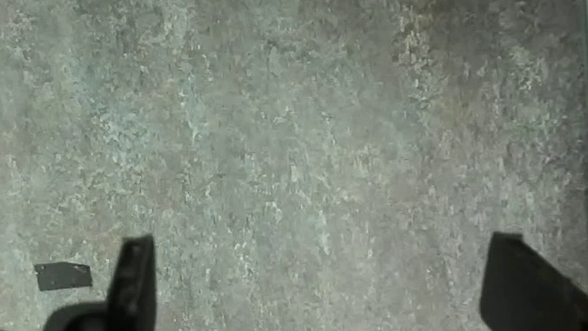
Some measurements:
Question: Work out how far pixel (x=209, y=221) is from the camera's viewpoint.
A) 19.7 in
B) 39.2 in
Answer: B)

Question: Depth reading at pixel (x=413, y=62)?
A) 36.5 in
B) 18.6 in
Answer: A)

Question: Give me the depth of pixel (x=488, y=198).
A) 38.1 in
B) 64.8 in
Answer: A)

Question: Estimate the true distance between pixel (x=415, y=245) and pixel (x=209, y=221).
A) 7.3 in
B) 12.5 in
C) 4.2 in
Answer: B)

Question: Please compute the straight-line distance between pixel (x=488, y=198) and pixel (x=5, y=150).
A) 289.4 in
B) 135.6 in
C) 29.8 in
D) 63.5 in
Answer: C)

